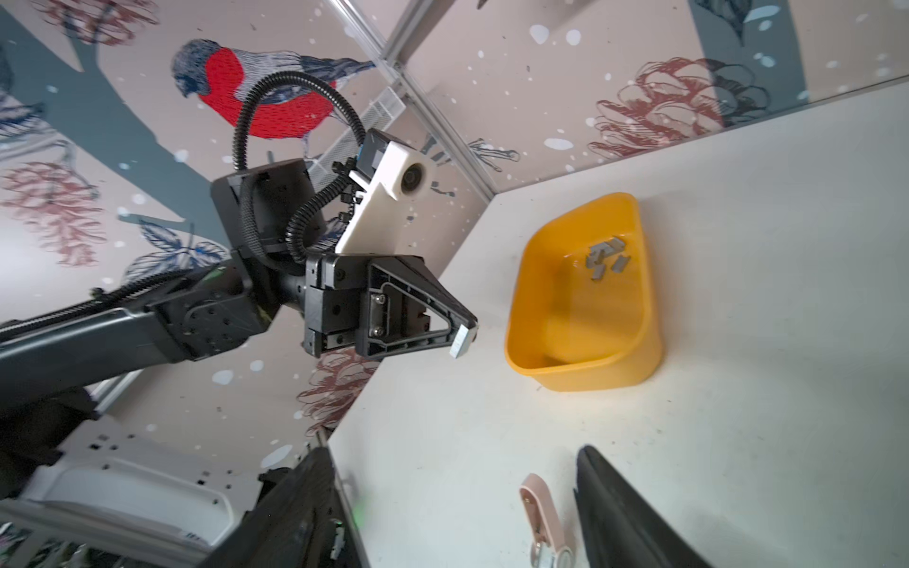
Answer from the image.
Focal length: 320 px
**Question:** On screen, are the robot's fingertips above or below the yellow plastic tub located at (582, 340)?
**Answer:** below

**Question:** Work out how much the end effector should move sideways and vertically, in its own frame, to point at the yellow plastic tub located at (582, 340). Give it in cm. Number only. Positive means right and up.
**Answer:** 16.3, -15.2

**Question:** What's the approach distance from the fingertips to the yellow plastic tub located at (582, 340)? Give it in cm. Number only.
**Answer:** 25.6

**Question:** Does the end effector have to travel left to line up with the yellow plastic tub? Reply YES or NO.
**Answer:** NO

